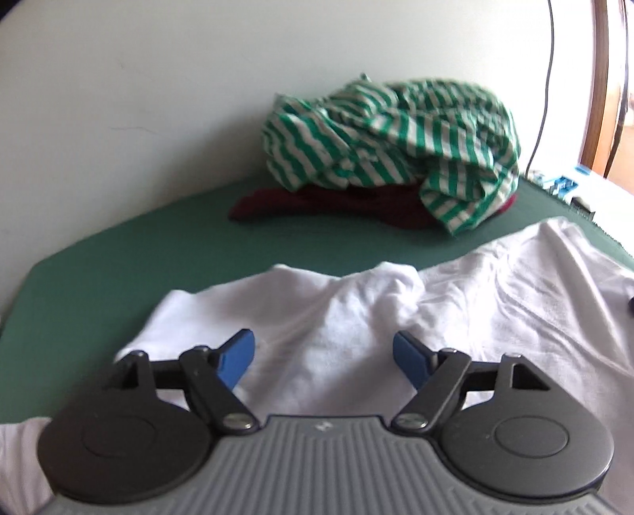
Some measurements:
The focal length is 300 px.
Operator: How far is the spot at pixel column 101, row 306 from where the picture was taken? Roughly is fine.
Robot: The distance between the lens and the spot at pixel column 101, row 306 is 23 cm.
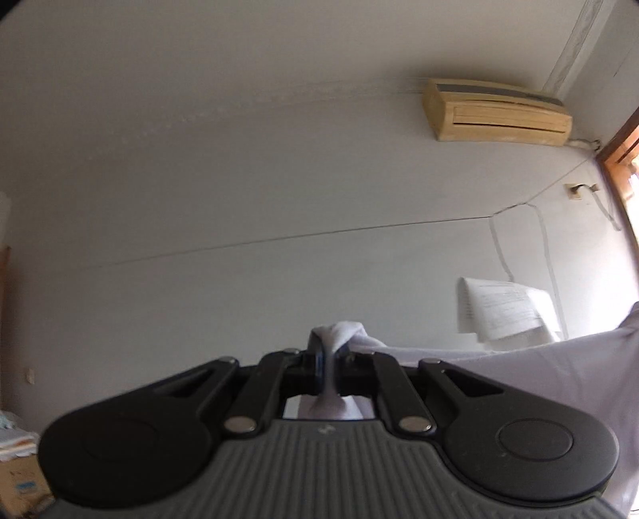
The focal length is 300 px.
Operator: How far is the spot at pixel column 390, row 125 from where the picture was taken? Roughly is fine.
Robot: The distance between the lens and the spot at pixel column 390, row 125 is 108 cm.
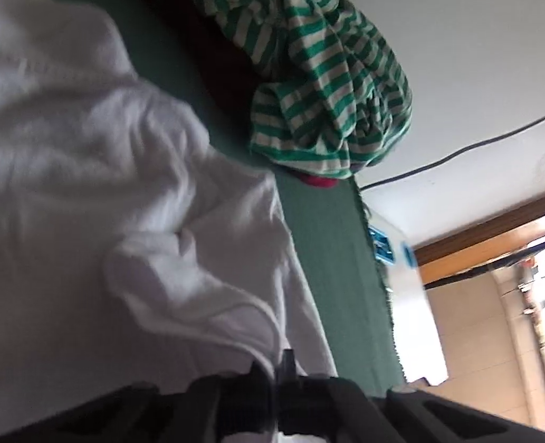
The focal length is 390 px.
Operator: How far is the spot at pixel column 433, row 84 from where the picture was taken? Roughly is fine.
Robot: The distance between the lens and the spot at pixel column 433, row 84 is 63 cm.
